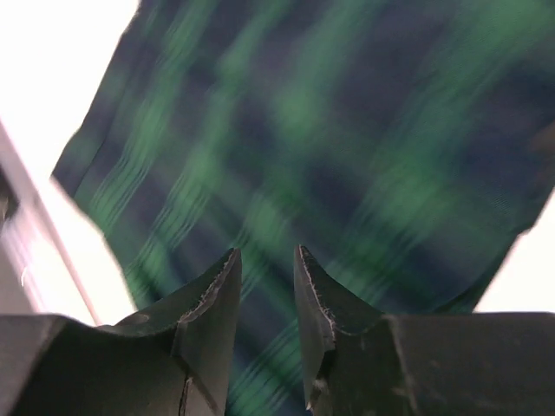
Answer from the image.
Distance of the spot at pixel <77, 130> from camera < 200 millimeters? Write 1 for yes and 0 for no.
0
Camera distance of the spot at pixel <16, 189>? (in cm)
~49.2 centimeters
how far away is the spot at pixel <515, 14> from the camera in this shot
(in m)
~0.205 meters
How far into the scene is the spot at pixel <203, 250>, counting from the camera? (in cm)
~32.6 centimeters
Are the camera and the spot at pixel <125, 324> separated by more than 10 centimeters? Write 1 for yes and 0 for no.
0
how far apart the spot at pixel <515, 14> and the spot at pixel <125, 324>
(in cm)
~26.2 centimeters
